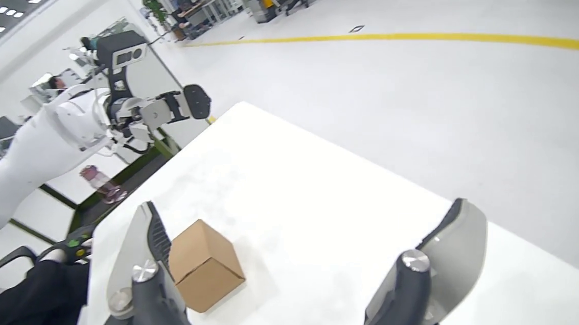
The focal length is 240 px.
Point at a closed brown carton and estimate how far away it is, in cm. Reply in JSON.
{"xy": [205, 261], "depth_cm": 31.0}
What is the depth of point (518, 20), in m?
1.40
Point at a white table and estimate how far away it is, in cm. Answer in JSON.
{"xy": [531, 311], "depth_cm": 19.7}
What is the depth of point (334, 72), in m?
1.92
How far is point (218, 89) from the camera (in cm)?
271.6
